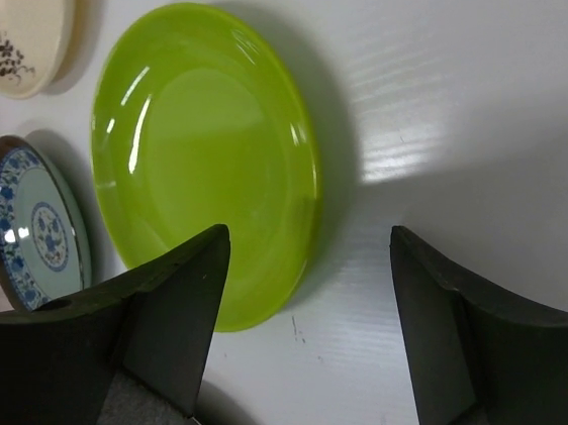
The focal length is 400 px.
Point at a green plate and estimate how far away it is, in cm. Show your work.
Position in the image: (204, 141)
Edge pixels: (165, 6), (246, 327)
Size in the image = √((246 − 165)² + (327 − 6)²) = 331 px
Actual size ≈ 14.6 cm
Distance = focal length × actual size / size in the image = 400 × 14.6 / 331 = 17.6 cm
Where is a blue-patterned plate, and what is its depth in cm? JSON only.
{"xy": [39, 251], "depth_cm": 30.7}
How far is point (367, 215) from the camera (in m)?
0.154
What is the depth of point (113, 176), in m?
0.221
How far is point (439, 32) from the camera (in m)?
0.129
